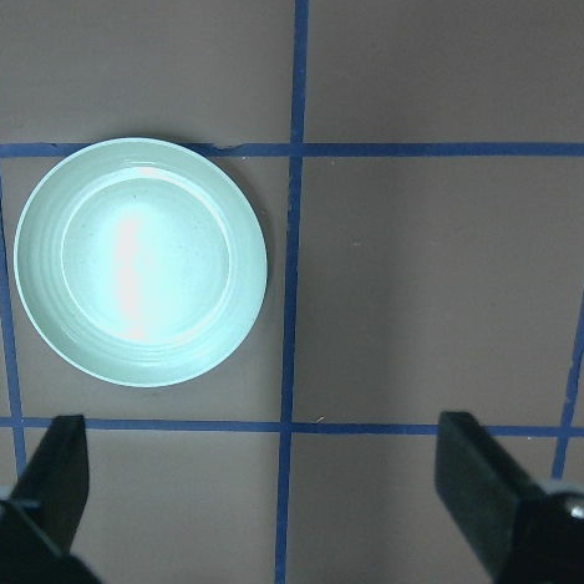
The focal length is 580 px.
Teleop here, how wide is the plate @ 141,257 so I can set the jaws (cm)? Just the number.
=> 20
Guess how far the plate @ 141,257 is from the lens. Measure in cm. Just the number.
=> 47
